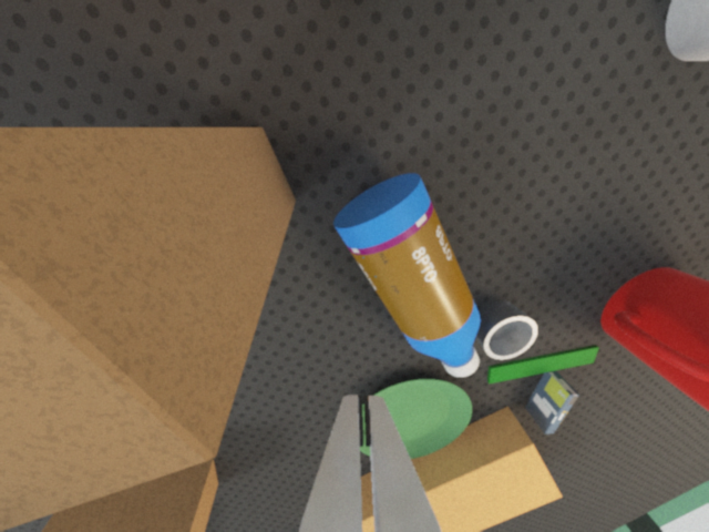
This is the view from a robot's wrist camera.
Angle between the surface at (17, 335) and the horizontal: 0°
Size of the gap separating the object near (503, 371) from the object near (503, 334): 3.8 cm
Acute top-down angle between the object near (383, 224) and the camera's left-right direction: 60°
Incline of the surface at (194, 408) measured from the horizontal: 90°
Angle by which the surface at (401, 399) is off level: 0°
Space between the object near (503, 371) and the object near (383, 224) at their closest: 6.7 cm
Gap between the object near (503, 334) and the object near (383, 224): 0.9 cm
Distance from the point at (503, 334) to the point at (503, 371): 5.7 cm
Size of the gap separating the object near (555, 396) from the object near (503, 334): 8.5 cm
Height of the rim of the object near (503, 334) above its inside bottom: 2.0 cm
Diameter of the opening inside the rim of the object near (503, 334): 4.0 cm
